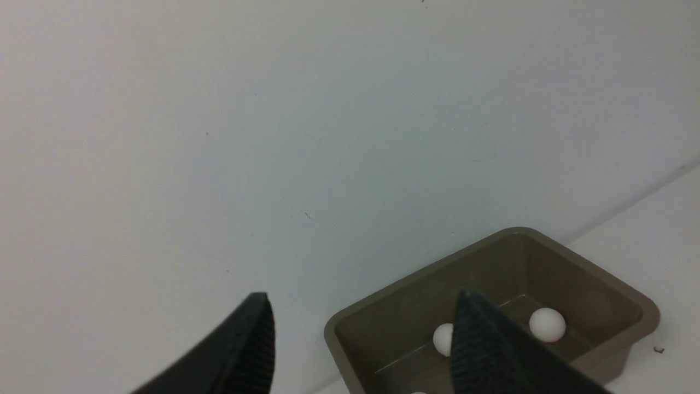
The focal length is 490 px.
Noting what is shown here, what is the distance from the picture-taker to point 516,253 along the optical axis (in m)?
0.655

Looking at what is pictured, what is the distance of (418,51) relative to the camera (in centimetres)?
54.1

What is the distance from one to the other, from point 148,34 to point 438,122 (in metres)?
0.321

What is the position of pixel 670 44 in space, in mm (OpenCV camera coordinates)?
(448, -223, 695)

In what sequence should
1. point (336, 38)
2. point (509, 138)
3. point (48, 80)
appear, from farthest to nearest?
1. point (509, 138)
2. point (336, 38)
3. point (48, 80)

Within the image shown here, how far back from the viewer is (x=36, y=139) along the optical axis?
425 millimetres

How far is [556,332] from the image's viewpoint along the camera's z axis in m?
0.576

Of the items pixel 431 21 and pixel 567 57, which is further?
pixel 567 57

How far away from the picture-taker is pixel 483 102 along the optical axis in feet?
1.964

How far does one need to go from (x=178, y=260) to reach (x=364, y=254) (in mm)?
215

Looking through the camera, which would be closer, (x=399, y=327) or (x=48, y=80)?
(x=48, y=80)

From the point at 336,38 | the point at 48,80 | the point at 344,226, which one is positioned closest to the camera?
the point at 48,80

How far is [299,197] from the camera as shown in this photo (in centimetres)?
54.1

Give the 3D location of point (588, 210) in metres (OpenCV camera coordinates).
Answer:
(0.351, 0.012, 0.738)

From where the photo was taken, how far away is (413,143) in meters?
0.577

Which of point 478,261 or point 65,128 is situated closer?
point 65,128

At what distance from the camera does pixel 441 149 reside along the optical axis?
0.595 meters

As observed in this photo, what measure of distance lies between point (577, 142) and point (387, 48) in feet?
1.066

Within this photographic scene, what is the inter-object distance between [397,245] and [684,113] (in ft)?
1.670

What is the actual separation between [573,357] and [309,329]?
1.018 ft

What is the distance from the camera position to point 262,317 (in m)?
0.101

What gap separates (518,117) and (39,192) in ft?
1.745

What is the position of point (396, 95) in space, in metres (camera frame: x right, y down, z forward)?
(0.050, -0.120, 0.548)
